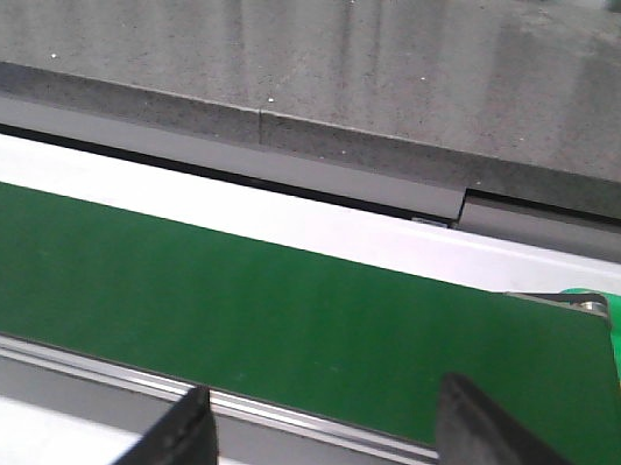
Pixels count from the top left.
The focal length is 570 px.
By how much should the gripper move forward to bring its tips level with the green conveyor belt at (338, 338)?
Ignoring sideways offset, the green conveyor belt at (338, 338) is ahead of the fingertips along the gripper's axis by 249 millimetres.
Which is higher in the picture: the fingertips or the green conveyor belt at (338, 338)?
In the picture, the green conveyor belt at (338, 338) appears higher than the fingertips.
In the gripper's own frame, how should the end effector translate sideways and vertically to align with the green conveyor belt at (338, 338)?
The sideways and vertical offset from the gripper's axis to the green conveyor belt at (338, 338) is 7 millimetres to the right and 112 millimetres down.
